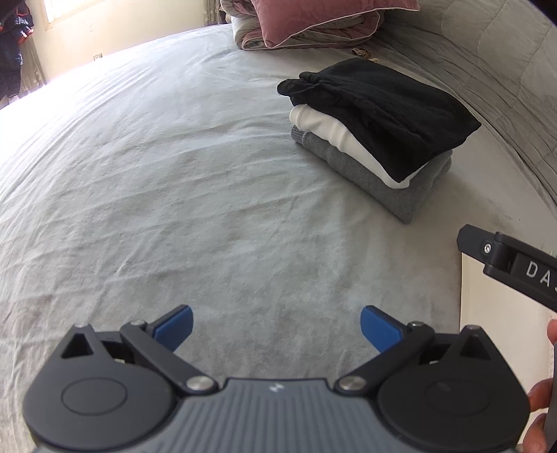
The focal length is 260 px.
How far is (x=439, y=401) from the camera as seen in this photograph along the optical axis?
4.5 centimetres

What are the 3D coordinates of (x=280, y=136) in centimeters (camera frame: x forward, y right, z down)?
(34.6, 0.6, -15.4)

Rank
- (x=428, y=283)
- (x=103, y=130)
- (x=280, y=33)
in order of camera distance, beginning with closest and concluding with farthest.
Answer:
1. (x=428, y=283)
2. (x=103, y=130)
3. (x=280, y=33)

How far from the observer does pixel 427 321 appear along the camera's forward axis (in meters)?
0.205

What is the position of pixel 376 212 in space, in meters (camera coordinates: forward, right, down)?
(0.278, 0.113, -0.038)

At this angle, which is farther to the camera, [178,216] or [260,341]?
[178,216]

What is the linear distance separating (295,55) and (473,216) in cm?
60.1

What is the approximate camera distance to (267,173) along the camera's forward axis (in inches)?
12.00

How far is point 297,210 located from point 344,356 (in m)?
0.155

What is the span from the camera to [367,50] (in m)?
0.614

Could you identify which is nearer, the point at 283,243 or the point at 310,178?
the point at 283,243

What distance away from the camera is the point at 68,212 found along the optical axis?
279 mm

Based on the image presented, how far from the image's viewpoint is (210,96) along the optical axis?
0.422 metres

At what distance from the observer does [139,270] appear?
0.768 ft

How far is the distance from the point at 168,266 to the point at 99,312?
0.289 ft

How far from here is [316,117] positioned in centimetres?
26.9

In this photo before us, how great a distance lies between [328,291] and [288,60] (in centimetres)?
60.1
